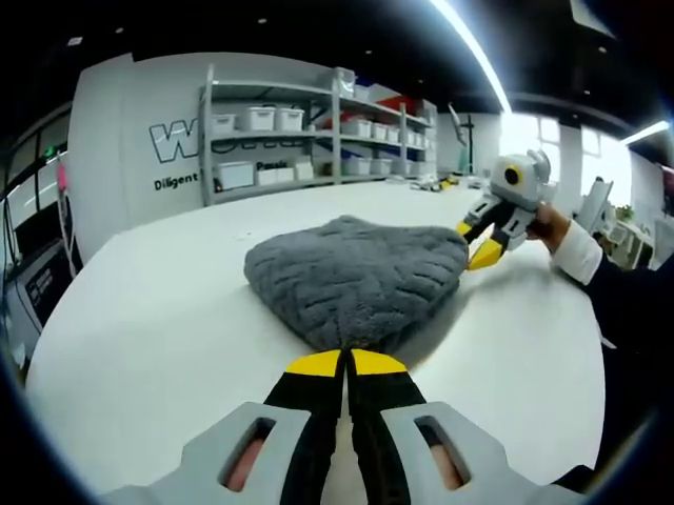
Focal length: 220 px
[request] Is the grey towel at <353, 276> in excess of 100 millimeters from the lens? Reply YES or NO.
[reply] YES.
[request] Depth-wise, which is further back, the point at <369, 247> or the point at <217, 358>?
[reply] The point at <369, 247>.
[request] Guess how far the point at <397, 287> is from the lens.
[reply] About 157 millimeters.
